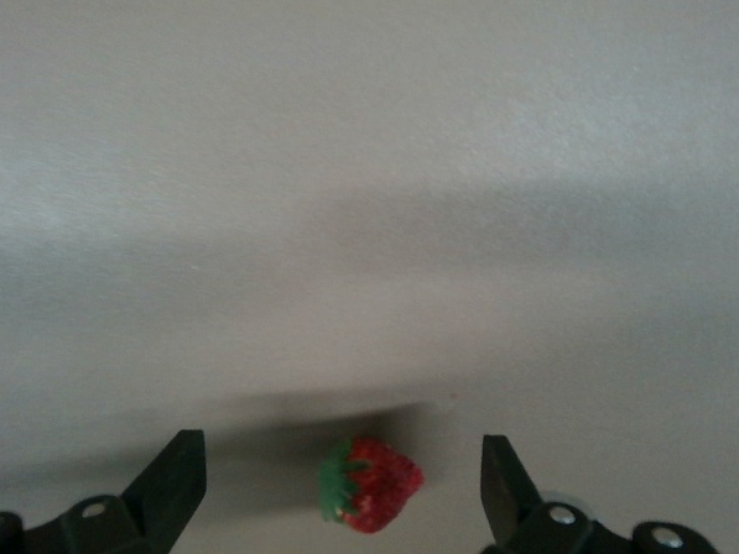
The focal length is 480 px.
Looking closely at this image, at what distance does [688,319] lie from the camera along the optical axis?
183mm

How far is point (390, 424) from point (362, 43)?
0.135 metres

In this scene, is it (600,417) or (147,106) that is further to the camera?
(600,417)

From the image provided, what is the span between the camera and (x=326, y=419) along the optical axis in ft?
0.581

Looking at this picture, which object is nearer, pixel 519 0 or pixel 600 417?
pixel 519 0

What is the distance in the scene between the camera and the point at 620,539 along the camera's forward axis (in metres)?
0.104

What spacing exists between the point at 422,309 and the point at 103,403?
119 mm

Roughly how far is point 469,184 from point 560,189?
3.4cm

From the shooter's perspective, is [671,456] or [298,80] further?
[671,456]

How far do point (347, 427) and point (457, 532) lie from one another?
63mm

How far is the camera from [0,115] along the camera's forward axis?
15.6cm

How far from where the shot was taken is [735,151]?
0.176m

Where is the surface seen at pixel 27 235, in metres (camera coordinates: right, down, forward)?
(-0.115, -0.014, 0.161)

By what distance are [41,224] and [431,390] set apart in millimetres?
147

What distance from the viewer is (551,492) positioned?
0.188m

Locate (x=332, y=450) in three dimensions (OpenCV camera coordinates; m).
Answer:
(-0.014, 0.064, 0.176)

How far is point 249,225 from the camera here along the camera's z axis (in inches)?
6.54

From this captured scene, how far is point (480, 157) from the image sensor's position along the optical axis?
0.169 metres

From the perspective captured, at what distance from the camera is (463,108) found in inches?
6.55

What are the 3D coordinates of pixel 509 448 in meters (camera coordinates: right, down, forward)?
(0.041, 0.050, 0.138)

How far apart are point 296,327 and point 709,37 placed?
0.181 m
